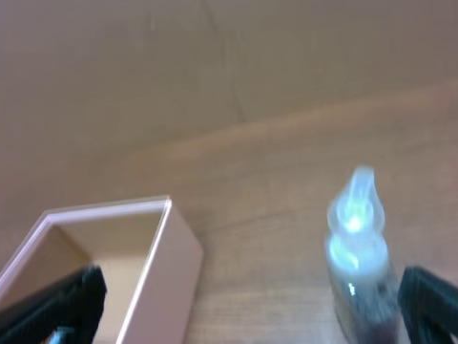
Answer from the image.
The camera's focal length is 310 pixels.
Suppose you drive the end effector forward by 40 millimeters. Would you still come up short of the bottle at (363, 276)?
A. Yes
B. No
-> A
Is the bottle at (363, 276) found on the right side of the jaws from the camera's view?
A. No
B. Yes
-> B
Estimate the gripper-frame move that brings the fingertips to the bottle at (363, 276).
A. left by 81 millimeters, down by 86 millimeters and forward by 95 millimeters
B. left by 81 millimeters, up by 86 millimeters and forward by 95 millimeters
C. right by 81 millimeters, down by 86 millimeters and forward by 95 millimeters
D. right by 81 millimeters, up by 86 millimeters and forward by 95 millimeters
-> C
